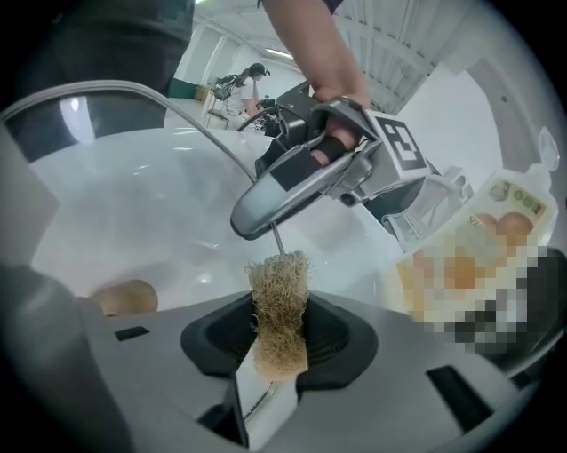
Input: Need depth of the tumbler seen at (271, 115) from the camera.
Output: Not in frame.
Input: From where this photo was taken, how far away is the spot at pixel (283, 318)?
Output: 0.080 m.
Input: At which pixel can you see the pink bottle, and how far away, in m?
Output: Not visible.
Input: Camera-to-spot at pixel (327, 125) range?
Output: 0.094 m.
